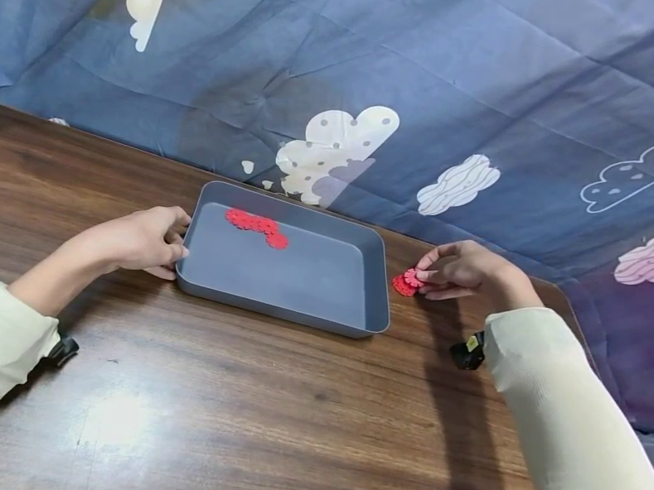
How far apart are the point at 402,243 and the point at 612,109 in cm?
30.6

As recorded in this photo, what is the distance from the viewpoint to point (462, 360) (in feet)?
1.559

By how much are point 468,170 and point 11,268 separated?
1.879ft

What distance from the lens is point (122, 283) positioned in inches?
16.18

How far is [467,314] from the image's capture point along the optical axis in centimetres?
63.3

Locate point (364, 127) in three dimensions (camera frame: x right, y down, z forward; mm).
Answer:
(43, -161, 516)

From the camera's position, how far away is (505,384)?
41.2 cm

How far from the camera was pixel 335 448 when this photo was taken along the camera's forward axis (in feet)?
1.363

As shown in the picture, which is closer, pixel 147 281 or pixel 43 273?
pixel 43 273

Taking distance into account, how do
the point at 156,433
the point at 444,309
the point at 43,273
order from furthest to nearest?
the point at 444,309 → the point at 156,433 → the point at 43,273

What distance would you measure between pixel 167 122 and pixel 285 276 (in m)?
0.289

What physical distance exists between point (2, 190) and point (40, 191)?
4.2 centimetres

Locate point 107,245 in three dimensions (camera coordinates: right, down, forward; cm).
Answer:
(-18.1, -0.1, 30.0)

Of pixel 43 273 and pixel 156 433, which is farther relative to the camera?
pixel 156 433

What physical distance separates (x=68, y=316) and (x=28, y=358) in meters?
0.105

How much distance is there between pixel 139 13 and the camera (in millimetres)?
410

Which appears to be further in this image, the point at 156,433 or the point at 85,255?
the point at 156,433

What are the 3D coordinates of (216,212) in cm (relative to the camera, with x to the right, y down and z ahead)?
(-15.3, -5.1, 53.4)

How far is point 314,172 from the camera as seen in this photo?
579 millimetres

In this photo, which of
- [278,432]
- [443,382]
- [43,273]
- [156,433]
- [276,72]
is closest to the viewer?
[43,273]

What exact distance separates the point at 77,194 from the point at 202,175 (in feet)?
0.608

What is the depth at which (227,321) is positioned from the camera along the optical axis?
1.459ft

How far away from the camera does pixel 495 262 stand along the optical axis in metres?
0.497
